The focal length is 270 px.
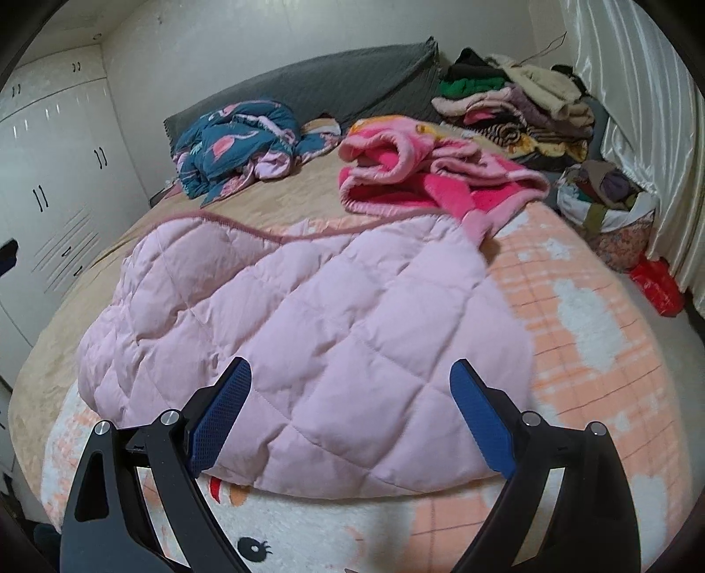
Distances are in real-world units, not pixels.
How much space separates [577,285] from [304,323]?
364 millimetres

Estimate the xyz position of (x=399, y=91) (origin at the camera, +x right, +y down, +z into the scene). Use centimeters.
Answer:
(31.3, -128.1, 139.2)

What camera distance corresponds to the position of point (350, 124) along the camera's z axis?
1.534m

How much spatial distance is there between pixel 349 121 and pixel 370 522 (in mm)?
1893

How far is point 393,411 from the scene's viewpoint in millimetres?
146

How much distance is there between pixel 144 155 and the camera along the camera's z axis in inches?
73.00

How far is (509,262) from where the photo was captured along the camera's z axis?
355 millimetres

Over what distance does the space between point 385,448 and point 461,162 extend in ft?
1.823

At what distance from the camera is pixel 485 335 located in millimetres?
159

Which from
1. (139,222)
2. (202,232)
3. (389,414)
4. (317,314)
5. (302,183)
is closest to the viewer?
(389,414)

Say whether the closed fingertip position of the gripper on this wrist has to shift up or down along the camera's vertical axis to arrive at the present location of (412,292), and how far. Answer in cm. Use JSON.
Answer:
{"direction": "up", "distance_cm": 3.4}

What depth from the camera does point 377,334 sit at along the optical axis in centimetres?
18.4

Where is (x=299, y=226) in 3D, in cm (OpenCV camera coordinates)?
(-9.6, -11.7, 48.8)

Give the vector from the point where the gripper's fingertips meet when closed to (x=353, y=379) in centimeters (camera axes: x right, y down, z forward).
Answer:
(0.0, 2.1, 3.8)

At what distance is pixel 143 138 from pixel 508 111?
2.991 meters

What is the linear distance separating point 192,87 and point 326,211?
216.5 cm

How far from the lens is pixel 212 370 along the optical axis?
0.628ft

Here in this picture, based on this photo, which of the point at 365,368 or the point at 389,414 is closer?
the point at 389,414

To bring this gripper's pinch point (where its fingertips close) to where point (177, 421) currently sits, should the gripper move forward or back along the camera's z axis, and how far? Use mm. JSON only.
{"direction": "back", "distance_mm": 66}

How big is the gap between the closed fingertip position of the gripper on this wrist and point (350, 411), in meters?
0.042

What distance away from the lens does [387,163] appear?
53.6 cm

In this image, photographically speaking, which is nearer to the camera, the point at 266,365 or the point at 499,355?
the point at 499,355

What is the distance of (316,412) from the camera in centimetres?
15.4

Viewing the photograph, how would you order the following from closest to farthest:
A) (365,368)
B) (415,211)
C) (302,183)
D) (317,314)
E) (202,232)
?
1. (365,368)
2. (317,314)
3. (202,232)
4. (415,211)
5. (302,183)

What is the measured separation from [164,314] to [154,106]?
2.712m

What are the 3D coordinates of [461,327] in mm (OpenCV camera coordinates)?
(73, 25, 169)

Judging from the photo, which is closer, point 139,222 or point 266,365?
point 266,365
